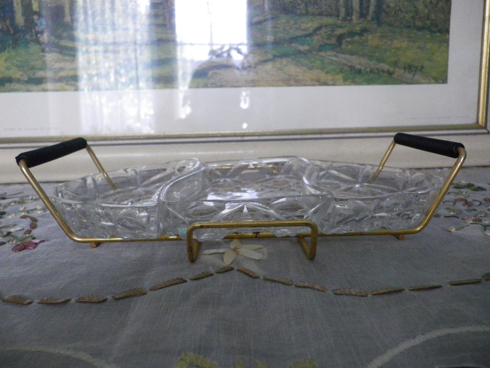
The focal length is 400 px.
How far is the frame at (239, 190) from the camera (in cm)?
37.8
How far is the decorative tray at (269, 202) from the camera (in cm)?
37.8
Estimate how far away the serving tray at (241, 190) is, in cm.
37.8
